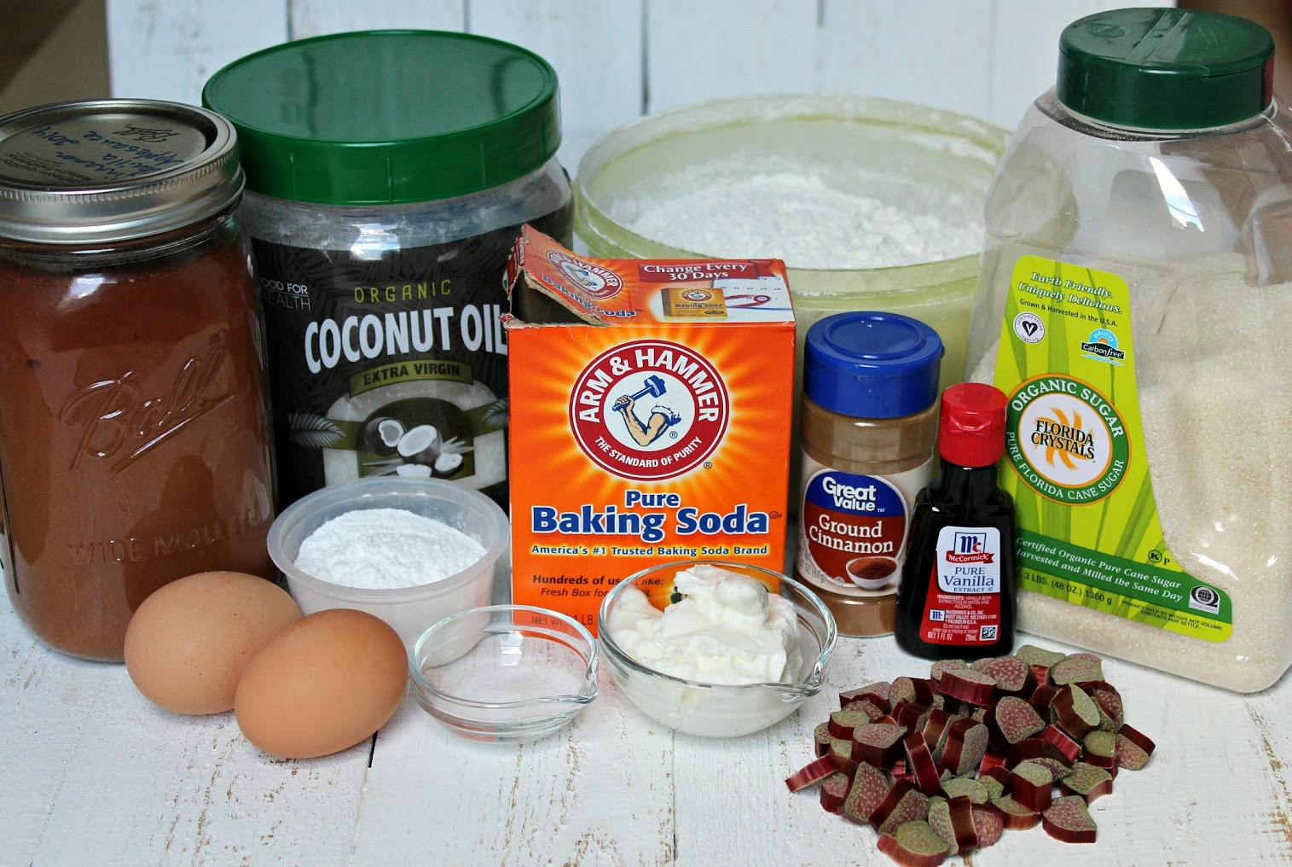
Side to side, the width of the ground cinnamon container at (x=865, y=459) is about 0.043 m.
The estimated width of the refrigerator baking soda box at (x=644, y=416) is 0.091 m.
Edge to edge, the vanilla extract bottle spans 0.033 m.
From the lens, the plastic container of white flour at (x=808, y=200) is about 0.831 m away.
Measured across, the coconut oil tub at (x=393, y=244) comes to 0.107 m.
